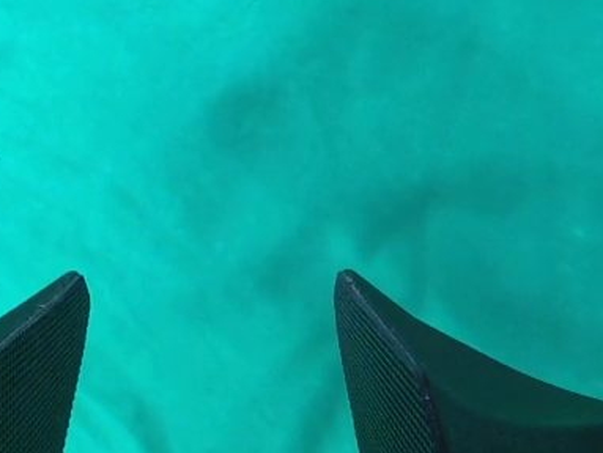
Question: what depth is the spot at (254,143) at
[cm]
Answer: 21.1

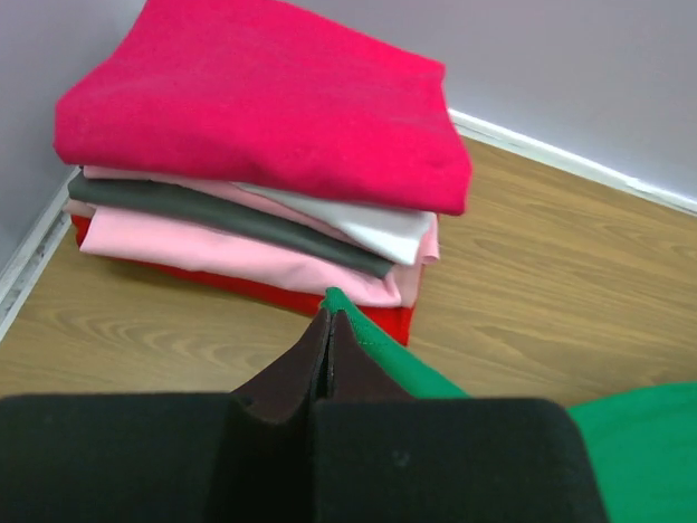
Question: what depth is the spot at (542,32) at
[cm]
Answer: 43.2

